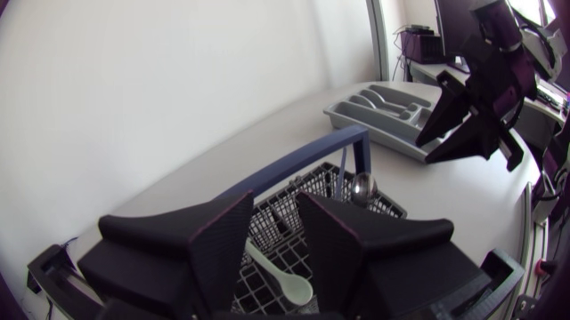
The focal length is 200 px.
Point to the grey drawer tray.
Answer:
(383, 112)

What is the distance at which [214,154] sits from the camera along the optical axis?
25.26 inches

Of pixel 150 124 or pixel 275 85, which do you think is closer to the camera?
pixel 150 124

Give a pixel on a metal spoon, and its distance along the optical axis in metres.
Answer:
[362,185], 0.209 metres

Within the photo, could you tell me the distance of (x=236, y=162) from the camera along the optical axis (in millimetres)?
572

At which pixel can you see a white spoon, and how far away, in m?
(284,276), 0.159 m

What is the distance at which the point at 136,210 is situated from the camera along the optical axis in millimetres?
481

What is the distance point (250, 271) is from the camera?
6.99 inches

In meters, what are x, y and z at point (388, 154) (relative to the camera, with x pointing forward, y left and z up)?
(0.437, -0.273, -0.023)

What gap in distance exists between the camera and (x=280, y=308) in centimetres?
14.0

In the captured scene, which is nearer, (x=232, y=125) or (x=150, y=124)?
(x=150, y=124)

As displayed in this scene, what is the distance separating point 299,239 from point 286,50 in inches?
29.29

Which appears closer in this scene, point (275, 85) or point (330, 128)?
point (330, 128)

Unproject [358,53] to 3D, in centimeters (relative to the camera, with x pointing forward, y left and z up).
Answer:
(105.8, -49.4, 55.1)

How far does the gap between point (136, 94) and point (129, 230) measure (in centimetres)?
60.5

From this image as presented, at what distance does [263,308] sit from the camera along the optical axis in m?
0.139

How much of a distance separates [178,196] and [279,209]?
377mm

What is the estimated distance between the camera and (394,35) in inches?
44.64

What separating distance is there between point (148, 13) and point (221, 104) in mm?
404

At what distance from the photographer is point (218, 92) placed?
0.648m
